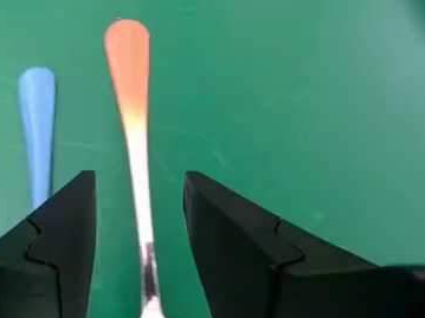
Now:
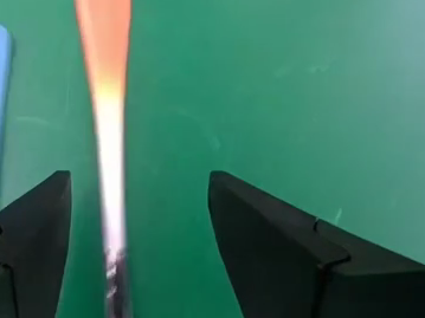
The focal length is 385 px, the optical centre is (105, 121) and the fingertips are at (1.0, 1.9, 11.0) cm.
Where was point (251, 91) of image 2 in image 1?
[248, 116]
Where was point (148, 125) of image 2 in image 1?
[168, 145]
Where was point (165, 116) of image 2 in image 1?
[181, 137]
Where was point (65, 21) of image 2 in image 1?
[97, 64]
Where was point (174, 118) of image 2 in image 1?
[188, 139]
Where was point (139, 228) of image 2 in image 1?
[164, 227]
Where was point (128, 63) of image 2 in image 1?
[149, 95]
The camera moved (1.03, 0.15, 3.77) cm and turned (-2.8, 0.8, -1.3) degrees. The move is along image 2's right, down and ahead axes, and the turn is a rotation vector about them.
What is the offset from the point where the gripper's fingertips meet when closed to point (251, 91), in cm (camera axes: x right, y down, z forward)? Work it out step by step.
Same point in image 1: (248, 116)
Lens distortion: small
Corrected for the turn = (248, 116) rotated by (2.8, -0.8, 1.3) degrees = (242, 100)
Disparity in x = 242 − 251 = -9 px, too small to triangulate
Depth ≈ 14.1 cm
Right of the camera = (x − centre x) × depth ÷ focal length = (251 − 105) × 14.1 ÷ 385 = 5.3 cm
Down from the camera = (y − centre y) × depth ÷ focal length = (91 − 121) × 14.1 ÷ 385 = -1.1 cm
Offset = (right, down, depth) − fingertips = (5.3, -1.1, 14.1) − (1.0, 1.9, 11.0) = (4.3, -3.0, 3.1) cm
Between the fingers? no
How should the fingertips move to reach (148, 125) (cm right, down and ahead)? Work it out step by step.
Same point in image 1: (168, 145)
Lens distortion: small
Corrected for the turn = (168, 145) rotated by (2.8, -0.8, 1.3) degrees = (162, 127)
Disparity in x = 162 − 148 = 14 px
Pixels from centre = 162 − 105 = 57 px
Depth = (focal length × move right − pixels from centre × move ahead) ÷ disparity = (385 × 1.03 − 57 × 3.77) ÷ 14 = (396.55 − 214.89) ÷ 14 = 181.66 ÷ 14 = 13.0 cm
Right of the camera = (x − centre x) × depth ÷ focal length = (148 − 105) × 13.0 ÷ 385 = 1.5 cm
Down from the camera = (y − centre y) × depth ÷ focal length = (125 − 121) × 13.0 ÷ 385 = 0.1 cm
Offset = (right, down, depth) − fingertips = (1.5, 0.1, 13.0) − (1.0, 1.9, 11.0) = (0.5, -1.8, 2.0) cm
Between the fingers? no
